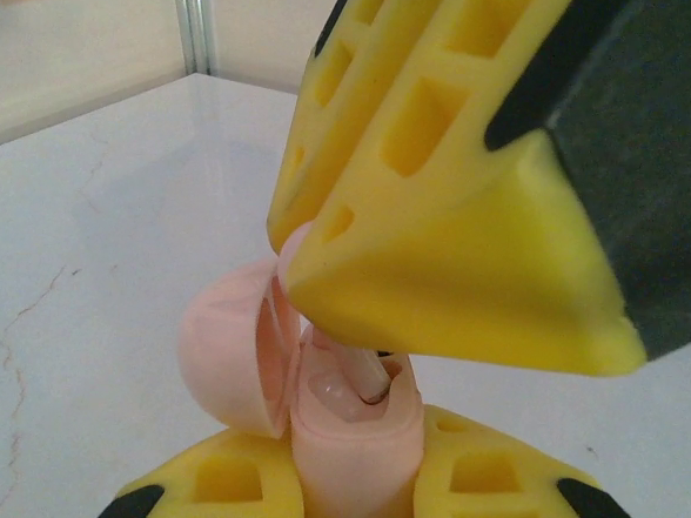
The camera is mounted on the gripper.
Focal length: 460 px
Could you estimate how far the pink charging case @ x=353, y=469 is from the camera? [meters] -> 0.064
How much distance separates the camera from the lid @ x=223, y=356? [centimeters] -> 6.5
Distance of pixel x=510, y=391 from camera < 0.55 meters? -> yes
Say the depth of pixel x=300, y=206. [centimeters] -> 6.9
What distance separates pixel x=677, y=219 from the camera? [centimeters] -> 3.9
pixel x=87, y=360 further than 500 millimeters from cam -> no
